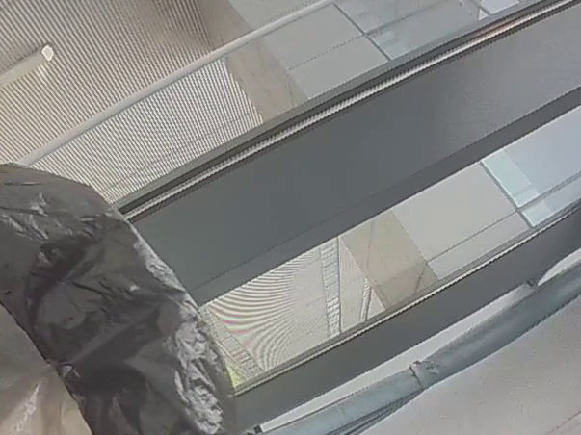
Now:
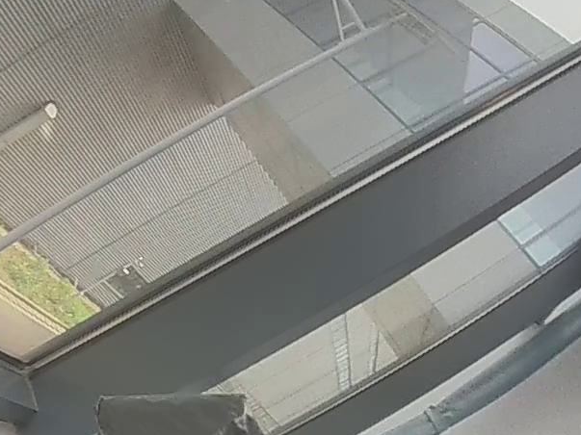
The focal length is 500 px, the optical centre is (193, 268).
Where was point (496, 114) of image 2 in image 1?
[494, 41]
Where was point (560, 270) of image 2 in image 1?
[554, 232]
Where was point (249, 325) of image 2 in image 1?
[212, 253]
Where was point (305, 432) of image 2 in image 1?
[289, 379]
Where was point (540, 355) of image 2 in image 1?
[530, 317]
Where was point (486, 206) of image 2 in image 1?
[475, 139]
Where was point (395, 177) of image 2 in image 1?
[383, 99]
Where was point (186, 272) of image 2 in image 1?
[148, 195]
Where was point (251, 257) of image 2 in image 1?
[220, 180]
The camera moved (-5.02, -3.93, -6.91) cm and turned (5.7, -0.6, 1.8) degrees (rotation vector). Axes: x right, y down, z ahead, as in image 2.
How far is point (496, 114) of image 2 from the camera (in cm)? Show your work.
In image 1: (494, 41)
Lens distortion: too large to triangulate
Depth ≈ 76.4 cm
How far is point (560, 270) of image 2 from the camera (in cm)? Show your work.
In image 1: (554, 232)
Lens distortion: too large to triangulate
Depth ≈ 196.6 cm
